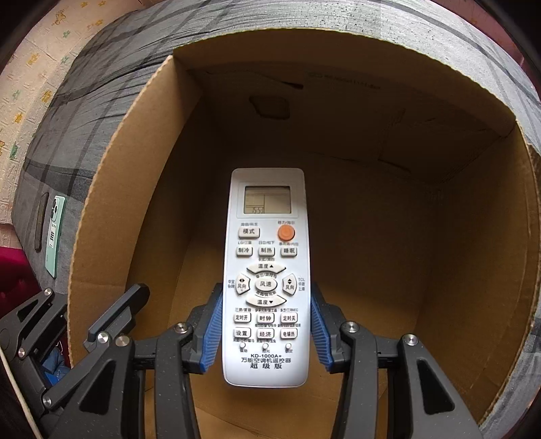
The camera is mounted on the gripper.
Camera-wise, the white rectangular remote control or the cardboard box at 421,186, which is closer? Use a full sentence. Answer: Depth-wise, of the white rectangular remote control and the cardboard box at 421,186, the nearer is the white rectangular remote control.
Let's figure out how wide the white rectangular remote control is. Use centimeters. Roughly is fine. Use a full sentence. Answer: The real width of the white rectangular remote control is roughly 5 centimetres.
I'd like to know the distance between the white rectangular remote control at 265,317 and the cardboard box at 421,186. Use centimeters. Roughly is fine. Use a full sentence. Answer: The direct distance between the white rectangular remote control at 265,317 and the cardboard box at 421,186 works out to 16 centimetres.
